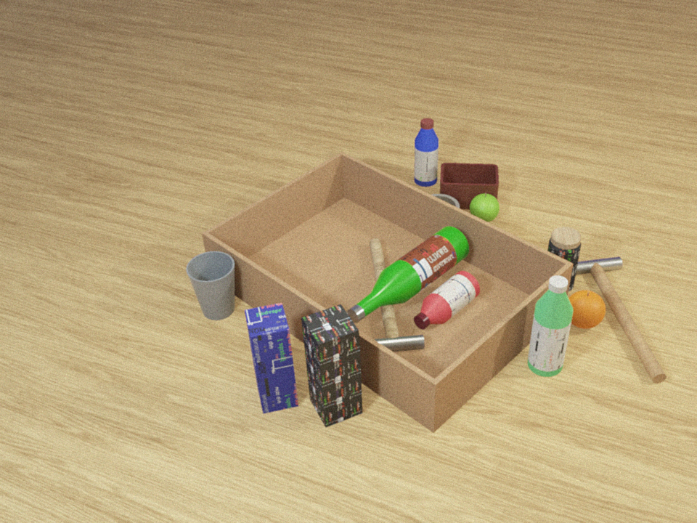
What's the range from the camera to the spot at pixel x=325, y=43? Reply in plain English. That's 2.56 m.
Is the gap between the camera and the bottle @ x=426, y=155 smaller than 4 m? yes
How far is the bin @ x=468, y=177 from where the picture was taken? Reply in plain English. I'd estimate 1.89 m.
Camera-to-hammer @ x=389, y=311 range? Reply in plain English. 1.55 m, roughly.
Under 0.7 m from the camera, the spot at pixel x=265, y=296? no
